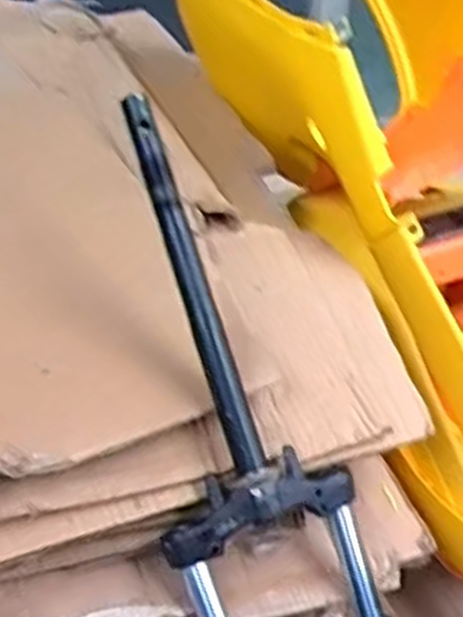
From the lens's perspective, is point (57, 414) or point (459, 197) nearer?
point (57, 414)

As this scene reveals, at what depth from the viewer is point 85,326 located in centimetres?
75.8

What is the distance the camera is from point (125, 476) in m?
0.694

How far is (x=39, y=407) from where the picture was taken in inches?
28.31

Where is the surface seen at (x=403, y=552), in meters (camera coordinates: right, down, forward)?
(0.163, 0.231, 0.790)

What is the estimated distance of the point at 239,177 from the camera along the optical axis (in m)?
0.997

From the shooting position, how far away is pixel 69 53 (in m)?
1.151

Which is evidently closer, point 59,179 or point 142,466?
point 142,466

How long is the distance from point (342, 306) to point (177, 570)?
0.982 ft

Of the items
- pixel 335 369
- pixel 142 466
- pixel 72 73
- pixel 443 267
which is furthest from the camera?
pixel 72 73

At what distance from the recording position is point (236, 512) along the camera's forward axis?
2.259 ft

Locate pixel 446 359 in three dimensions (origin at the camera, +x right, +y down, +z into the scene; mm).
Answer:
(227, 52, 898)

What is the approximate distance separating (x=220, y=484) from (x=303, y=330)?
0.187m

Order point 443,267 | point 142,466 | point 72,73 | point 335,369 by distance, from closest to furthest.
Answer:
1. point 142,466
2. point 335,369
3. point 443,267
4. point 72,73

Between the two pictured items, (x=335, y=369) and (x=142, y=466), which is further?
(x=335, y=369)

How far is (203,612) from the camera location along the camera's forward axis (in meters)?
0.707

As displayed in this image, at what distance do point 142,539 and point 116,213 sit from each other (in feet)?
0.983

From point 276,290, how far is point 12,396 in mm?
275

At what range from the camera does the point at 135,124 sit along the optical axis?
70.7cm

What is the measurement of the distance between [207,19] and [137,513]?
2.223 ft

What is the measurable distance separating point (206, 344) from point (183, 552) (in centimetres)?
17.1

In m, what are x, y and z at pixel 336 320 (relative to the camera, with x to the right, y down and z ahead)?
(0.101, 0.012, 0.832)

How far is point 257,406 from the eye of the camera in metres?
0.755
